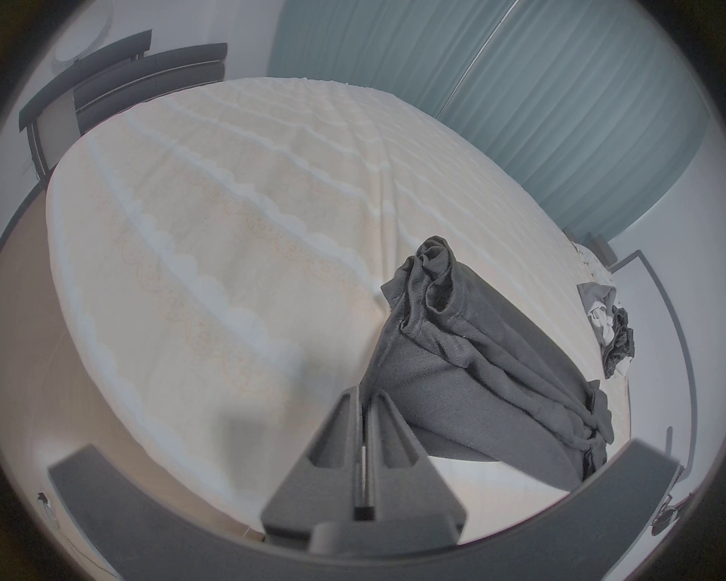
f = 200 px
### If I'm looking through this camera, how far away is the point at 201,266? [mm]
98

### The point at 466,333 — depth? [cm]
12.7

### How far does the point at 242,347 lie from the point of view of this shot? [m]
0.089

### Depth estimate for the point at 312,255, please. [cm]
13.0

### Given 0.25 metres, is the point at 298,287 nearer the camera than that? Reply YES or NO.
YES

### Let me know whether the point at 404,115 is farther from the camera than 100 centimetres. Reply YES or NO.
NO

